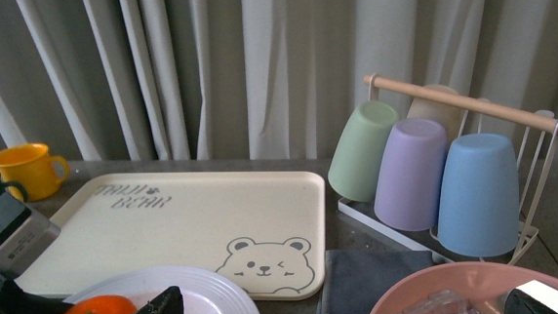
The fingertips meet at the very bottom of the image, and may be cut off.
Q: How far ahead along the tool axis is the cup rack @ (540, 122) from the TCP? Use a full sentence.
A: Counting only the direction the gripper points, the cup rack @ (540, 122) is ahead of the jaw tips by 28.5 cm.
Q: The gripper needs to line up with the cup rack @ (540, 122); what side-to-side move does that take? Use a full sentence.
A: To line the gripper up with the cup rack @ (540, 122), it needs to move 20.8 cm right.
